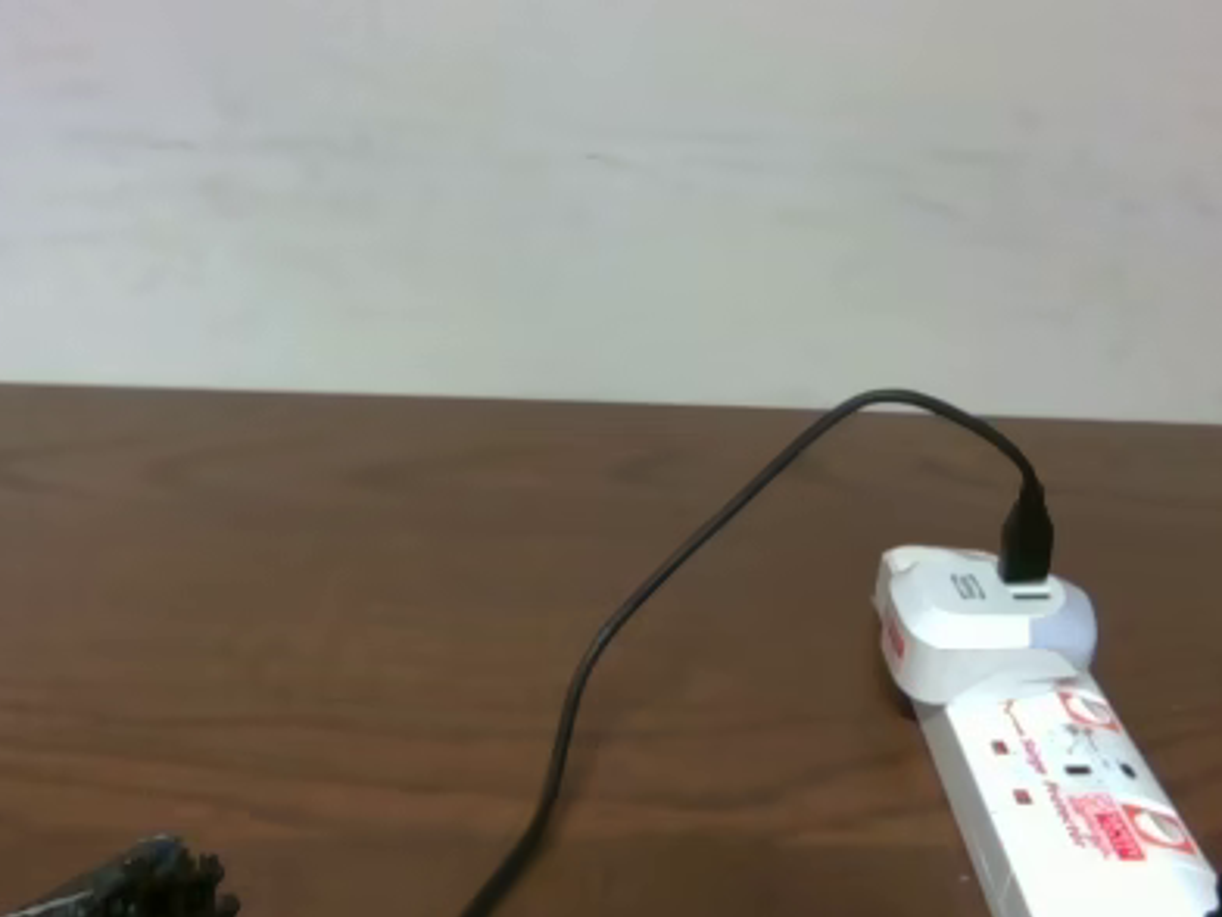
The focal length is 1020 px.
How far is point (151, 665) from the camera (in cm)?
38.3
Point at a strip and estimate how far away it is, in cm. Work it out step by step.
Position in the image: (1058, 806)
Endpoints: (976, 870), (1167, 793)
Span in pixels = √((1167 − 976)² + (870 − 793)²) = 206 px
Physical span ≈ 6.6 cm
Depth = focal length × physical span ÷ span in pixels = 1020 × 6.6 ÷ 206 = 32.7 cm
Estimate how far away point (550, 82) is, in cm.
52.7
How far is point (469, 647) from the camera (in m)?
0.404
